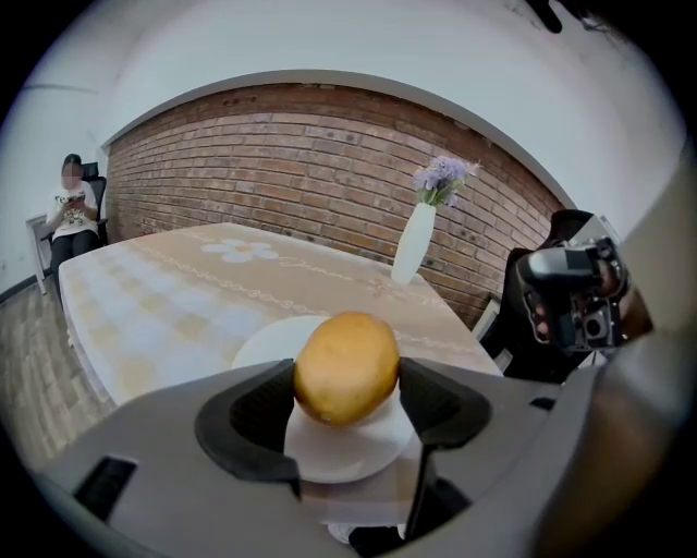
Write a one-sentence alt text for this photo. A gripper holds a rounded yellow-orange object above a table, with a brick wall behind.
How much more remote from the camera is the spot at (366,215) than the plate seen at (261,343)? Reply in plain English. Around 540 mm, I think.
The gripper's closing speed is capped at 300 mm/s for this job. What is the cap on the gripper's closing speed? 300 mm/s
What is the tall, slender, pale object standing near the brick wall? A vase
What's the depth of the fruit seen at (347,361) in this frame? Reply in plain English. Somewhere near 79 mm.
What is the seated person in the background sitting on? A chair
